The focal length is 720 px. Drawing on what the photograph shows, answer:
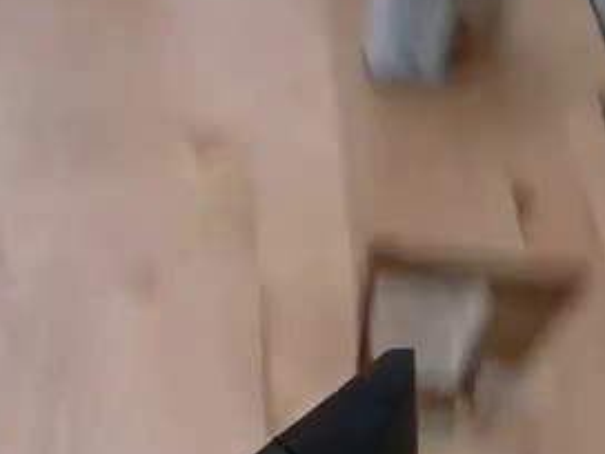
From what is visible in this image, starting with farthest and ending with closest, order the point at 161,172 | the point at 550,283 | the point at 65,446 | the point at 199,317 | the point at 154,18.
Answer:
1. the point at 154,18
2. the point at 161,172
3. the point at 199,317
4. the point at 65,446
5. the point at 550,283

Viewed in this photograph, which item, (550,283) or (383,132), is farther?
(383,132)

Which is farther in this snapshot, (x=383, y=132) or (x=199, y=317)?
(x=383, y=132)

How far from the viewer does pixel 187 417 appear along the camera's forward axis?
328 millimetres

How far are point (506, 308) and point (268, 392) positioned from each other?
13.1 centimetres

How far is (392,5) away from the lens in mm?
382

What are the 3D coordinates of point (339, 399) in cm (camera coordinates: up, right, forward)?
(-2.1, 0.5, 8.7)

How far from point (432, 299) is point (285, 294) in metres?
0.127

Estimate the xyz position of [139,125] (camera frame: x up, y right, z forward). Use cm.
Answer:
(5.3, -8.3, 41.1)

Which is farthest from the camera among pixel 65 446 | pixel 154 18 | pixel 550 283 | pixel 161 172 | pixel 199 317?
pixel 154 18

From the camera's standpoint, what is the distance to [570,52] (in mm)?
454

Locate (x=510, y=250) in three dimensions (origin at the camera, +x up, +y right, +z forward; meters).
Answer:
(-0.012, 0.112, 0.375)

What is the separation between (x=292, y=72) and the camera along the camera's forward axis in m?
0.434

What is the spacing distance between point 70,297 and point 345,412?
0.971ft

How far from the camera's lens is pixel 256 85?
1.404ft

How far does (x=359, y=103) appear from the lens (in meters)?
0.424

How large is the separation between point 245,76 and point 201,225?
0.101 metres

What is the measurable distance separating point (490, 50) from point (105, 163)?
0.759 ft

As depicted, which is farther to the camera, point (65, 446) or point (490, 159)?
point (490, 159)

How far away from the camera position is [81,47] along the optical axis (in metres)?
0.437

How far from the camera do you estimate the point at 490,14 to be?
409 mm

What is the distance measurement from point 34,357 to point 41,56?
17.6 cm

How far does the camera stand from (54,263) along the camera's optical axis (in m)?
0.367
